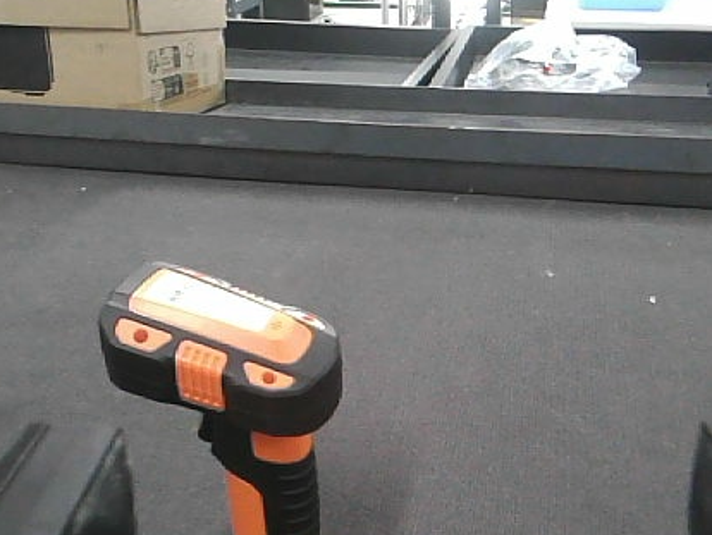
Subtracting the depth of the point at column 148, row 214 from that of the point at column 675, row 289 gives -20 cm.
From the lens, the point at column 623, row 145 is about 88 cm away.
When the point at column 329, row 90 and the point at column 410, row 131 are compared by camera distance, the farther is the point at column 329, row 90.
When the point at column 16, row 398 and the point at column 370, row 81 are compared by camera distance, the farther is the point at column 370, row 81.
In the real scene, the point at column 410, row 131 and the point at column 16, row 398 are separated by 49 cm, point to point.
